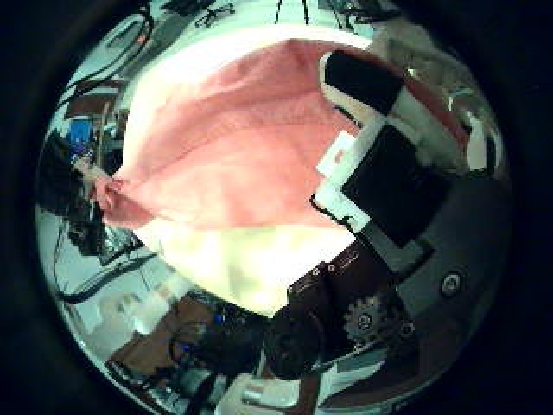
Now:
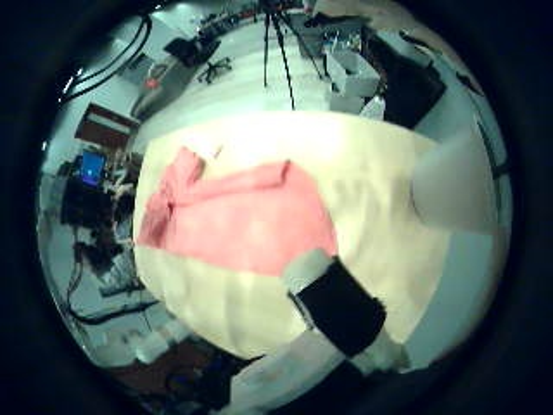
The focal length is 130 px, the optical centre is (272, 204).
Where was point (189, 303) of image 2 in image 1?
[189, 251]
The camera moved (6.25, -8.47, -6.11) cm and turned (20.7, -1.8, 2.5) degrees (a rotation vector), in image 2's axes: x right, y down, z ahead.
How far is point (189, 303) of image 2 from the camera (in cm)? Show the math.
Same point in image 1: (189, 251)
Lens distortion: too large to triangulate
Estimated depth ≈ 32.3 cm
